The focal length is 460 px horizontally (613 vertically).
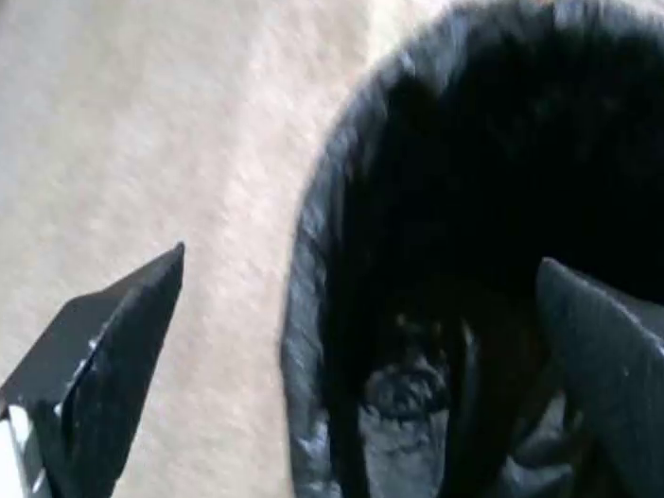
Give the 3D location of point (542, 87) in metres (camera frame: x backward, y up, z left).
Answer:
(-0.191, 0.050, -0.086)

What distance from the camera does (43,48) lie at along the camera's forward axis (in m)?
0.543

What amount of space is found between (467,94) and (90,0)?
1.847 feet

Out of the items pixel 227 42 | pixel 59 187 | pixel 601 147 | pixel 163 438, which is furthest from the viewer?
pixel 227 42

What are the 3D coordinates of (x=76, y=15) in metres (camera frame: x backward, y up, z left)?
(-0.569, 0.217, 0.317)

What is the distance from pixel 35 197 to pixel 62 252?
0.206 feet

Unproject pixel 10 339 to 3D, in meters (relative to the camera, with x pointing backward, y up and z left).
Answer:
(-0.402, -0.061, 0.288)

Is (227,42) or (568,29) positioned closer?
(568,29)

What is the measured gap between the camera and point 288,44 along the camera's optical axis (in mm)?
582

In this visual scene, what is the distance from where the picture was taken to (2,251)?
0.435 metres

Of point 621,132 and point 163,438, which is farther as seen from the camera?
point 163,438

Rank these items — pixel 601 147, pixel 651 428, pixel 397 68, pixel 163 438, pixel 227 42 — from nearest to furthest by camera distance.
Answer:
pixel 651 428
pixel 397 68
pixel 601 147
pixel 163 438
pixel 227 42

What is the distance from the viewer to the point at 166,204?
474mm

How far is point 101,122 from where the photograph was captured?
20.03 inches

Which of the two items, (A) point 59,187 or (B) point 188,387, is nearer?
(B) point 188,387

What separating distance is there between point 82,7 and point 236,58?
0.668 ft

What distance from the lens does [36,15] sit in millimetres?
564

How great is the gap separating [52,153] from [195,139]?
5.89 inches

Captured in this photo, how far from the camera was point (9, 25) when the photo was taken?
0.555 m

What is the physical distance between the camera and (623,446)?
8.9 centimetres

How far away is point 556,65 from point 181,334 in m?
0.350

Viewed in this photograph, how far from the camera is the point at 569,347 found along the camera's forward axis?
0.350 ft

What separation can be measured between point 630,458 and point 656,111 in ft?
0.462
